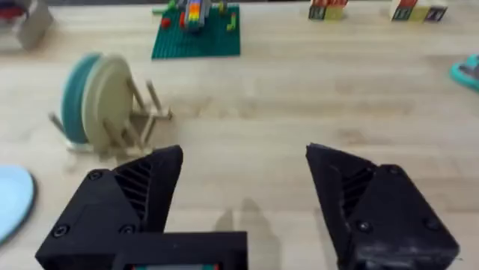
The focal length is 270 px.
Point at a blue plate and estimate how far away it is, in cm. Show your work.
Position in the image: (72, 101)
Endpoints: (71, 141), (84, 56)
Size in the image = √((84 - 71)² + (141 - 56)²) = 86 px
True size ≈ 9.9 cm
Distance = focal length · true size / size in the image = 270 · 9.9 / 86 = 31.1 cm
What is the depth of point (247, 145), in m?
0.382
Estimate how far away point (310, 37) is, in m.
0.515
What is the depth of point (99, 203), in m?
0.120
